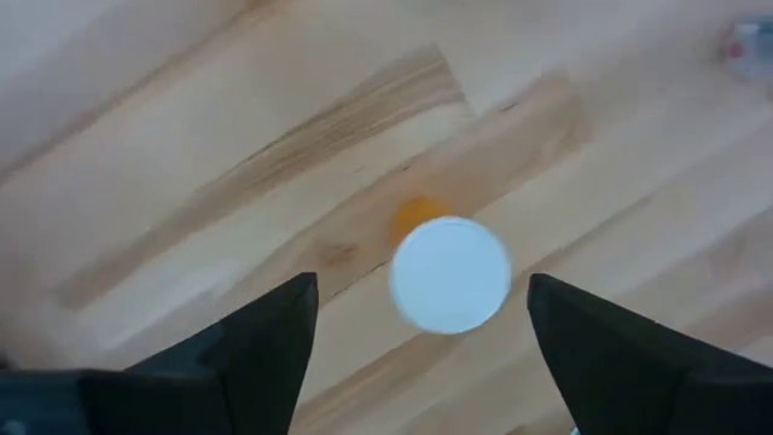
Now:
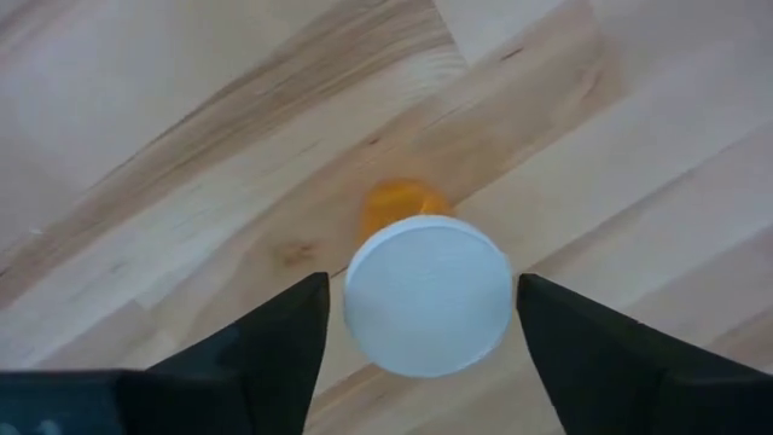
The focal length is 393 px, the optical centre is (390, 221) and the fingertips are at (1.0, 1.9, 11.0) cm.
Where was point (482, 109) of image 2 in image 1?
[487, 146]
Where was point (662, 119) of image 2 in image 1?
[624, 156]
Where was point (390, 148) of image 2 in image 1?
[419, 173]
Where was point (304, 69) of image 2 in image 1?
[355, 115]
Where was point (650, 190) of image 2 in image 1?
[619, 209]
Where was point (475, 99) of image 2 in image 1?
[482, 139]
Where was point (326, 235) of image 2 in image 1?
[365, 239]
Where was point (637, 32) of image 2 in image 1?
[601, 94]
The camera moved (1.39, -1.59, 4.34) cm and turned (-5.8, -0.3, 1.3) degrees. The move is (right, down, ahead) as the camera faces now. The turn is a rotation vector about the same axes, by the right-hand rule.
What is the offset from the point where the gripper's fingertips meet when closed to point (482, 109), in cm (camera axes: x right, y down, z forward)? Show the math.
Same point in image 1: (487, 146)
Lens distortion: small
With the camera's turn undone = (487, 146) rotated by (5.8, 0.3, -1.3) degrees = (489, 101)
Shift in y = 101 - 109 = -8 px, too small to triangulate
Depth ≈ 14.6 cm
Right of the camera = (x - centre x) * depth / focal length = (482 - 390) * 14.6 / 393 = 3.4 cm
Down from the camera = (y - centre y) * depth / focal length = (109 - 221) * 14.6 / 393 = -4.2 cm
From the fingertips = (right, down, depth) - fingertips = (3.4, -4.2, 14.6) - (1.0, 1.9, 11.0) = (2.4, -6.1, 3.6) cm
Would the fingertips close on that exact spot? no
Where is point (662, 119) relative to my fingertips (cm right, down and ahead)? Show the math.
Same point in image 1: (624, 156)
Lens distortion: small
With the camera's turn undone = (624, 156) rotated by (5.8, 0.3, -1.3) degrees = (630, 108)
Shift in x = 630 - 662 = -32 px
Pixels from centre = 630 - 390 = 240 px
Depth = (focal length * move right - pixels from centre * move ahead) / shift = (393 * 1.39 - 240 * 4.34) / (-32) = (546.27 - 1041.6) / (-32) = -495.33 / (-32) = 15.5 cm
Right of the camera ≈ 10.9 cm
Down from the camera ≈ -4.1 cm
From the fingertips = (right, down, depth) - fingertips = (10.9, -4.1, 15.5) - (1.0, 1.9, 11.0) = (9.9, -6.0, 4.5) cm
Would the fingertips close on that exact spot? no
